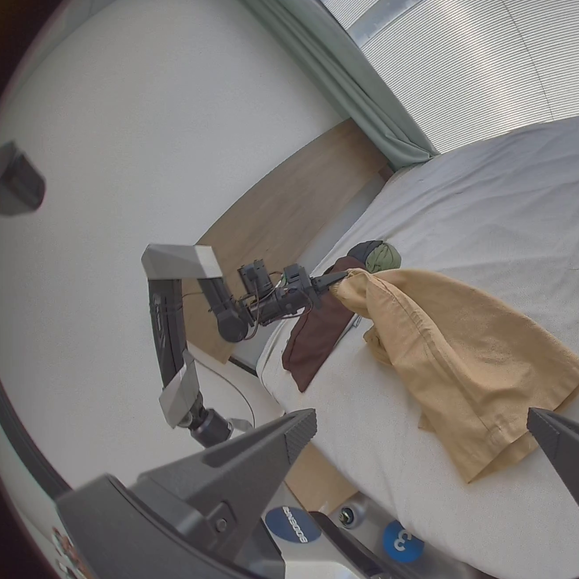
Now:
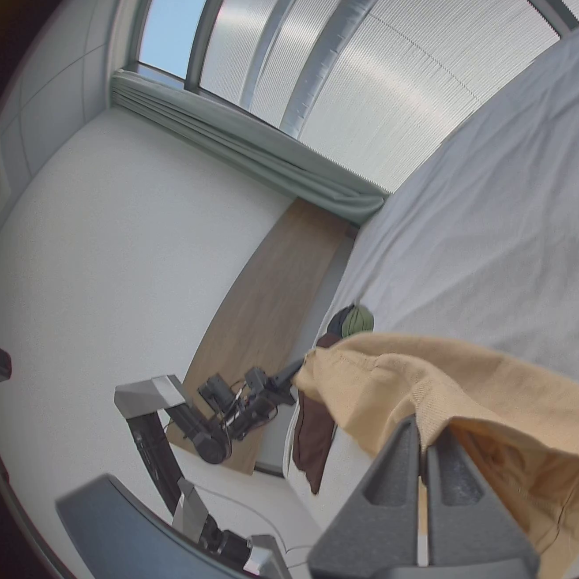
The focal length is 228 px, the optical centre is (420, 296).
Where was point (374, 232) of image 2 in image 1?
[412, 182]
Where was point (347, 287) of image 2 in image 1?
[372, 221]
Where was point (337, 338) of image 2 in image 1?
[363, 265]
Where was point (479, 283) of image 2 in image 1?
[512, 269]
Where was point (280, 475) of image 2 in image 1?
[252, 371]
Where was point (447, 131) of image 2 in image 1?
[515, 123]
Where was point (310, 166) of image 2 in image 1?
[376, 95]
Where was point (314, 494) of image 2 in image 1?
[301, 391]
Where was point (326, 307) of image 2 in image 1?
[343, 231]
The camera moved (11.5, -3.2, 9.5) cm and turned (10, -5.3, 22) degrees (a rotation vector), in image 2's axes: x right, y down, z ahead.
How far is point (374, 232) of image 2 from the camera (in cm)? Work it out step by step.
Match in image 1: (412, 182)
Lens distortion: too large to triangulate
Estimated depth ≈ 107.2 cm
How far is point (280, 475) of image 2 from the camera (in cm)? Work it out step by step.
Match in image 1: (252, 371)
Lens distortion: too large to triangulate
Estimated depth ≈ 69.6 cm
